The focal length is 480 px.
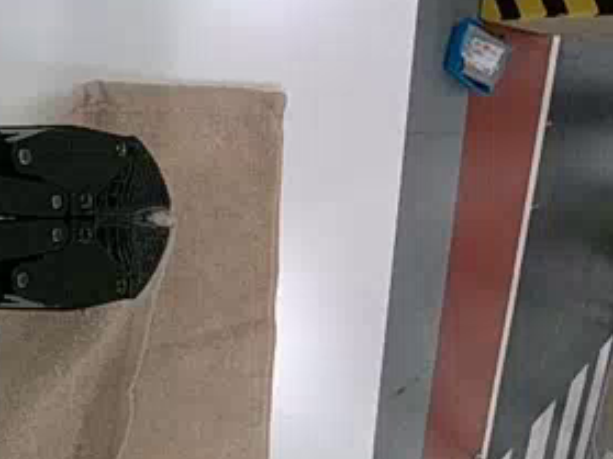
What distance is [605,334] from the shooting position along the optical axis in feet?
17.555

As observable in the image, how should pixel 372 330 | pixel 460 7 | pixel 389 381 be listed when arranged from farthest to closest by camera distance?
pixel 389 381
pixel 460 7
pixel 372 330

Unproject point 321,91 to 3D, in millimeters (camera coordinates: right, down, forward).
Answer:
(14, -126, 428)

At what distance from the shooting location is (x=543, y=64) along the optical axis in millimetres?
2543

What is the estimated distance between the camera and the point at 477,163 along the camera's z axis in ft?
7.516

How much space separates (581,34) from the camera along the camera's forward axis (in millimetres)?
2291

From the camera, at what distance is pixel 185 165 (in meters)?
0.357

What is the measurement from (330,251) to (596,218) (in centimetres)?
430.9

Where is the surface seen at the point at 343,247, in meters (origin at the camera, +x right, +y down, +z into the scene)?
(0.040, 0.018, 0.500)

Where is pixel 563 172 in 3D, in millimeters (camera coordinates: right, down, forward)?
(1762, -391, 3160)

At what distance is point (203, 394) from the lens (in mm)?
417

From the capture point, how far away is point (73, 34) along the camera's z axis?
29.4cm

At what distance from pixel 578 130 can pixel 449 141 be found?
1694 millimetres

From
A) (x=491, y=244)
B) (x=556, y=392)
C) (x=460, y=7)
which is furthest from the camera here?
(x=556, y=392)

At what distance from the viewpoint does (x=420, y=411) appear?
251.8 cm

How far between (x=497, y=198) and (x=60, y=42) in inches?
100.32

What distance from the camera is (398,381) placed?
227.1 centimetres

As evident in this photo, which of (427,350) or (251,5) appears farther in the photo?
(427,350)

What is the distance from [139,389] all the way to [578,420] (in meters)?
6.358

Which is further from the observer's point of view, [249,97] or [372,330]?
[372,330]

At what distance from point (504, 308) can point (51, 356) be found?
120.54 inches

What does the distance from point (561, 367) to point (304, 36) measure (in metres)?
4.854
